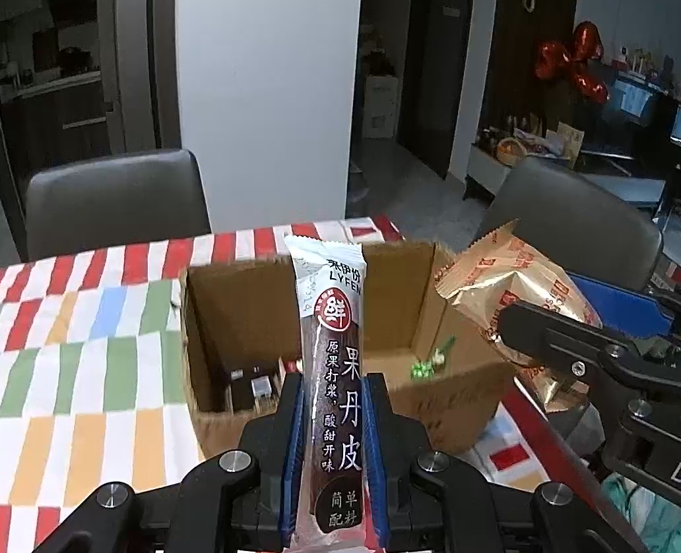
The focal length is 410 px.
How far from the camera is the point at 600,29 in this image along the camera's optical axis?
1986 millimetres

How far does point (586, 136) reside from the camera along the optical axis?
236.6cm

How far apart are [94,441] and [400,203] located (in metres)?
2.319

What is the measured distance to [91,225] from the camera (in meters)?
0.649

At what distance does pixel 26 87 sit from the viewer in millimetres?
2323

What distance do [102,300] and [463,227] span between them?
6.922 ft

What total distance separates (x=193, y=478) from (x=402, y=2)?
3716 mm

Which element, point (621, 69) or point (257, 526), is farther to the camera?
point (621, 69)

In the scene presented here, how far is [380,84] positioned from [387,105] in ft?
0.670

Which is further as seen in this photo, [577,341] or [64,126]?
[64,126]

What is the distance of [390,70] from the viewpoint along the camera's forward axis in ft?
10.667

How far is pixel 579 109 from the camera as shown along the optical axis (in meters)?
2.201

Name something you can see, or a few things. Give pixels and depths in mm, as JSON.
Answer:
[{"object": "open cardboard box", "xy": [233, 296], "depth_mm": 333}]

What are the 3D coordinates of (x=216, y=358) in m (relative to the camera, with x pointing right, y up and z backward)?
(-0.119, -0.078, -0.371)

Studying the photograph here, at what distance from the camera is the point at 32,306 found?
46.4 centimetres

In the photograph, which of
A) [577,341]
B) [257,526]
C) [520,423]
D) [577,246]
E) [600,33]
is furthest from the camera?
[600,33]

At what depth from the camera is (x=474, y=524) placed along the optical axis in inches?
2.37

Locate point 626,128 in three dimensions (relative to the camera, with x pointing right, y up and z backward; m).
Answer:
(2.306, 1.195, -2.514)
